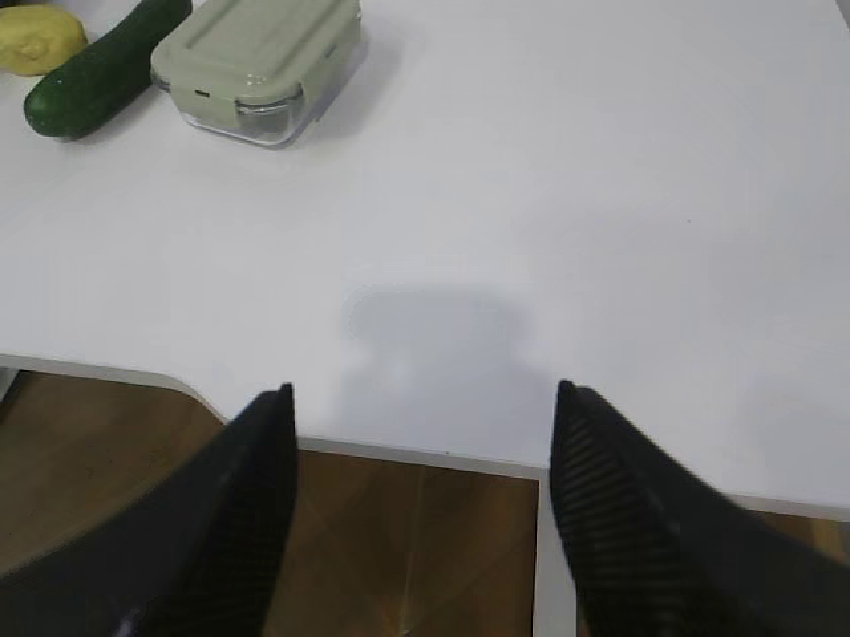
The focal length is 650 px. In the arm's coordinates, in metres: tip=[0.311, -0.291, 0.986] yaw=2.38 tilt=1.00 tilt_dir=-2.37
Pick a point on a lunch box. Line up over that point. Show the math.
Lunch box: pixel (259, 59)
Going straight down, the gripper lands at: (396, 595)
Offset right in the picture ≈ -0.086 m
Offset up in the picture ≈ 0.296 m
Picture right, in the arm's axes = (cos(yaw), sin(yaw)) = (cos(2.38), sin(2.38)) = (-0.724, 0.690)
Picture up, in the arm's axes = (-sin(yaw), cos(yaw)) = (-0.690, -0.724)
Move = offset right * picture right + offset up * picture up = -0.086 * (-0.724, 0.690) + 0.296 * (-0.690, -0.724) = (-0.142, -0.274) m
New position = tip + move = (0.311, -0.291) + (-0.142, -0.274) = (0.169, -0.565) m
Length of the move = sqrt((-0.142)^2 + (-0.274)^2) = 0.309 m
Lined up before moving (within 0.02 m)? 0.309 >= 0.02, so no
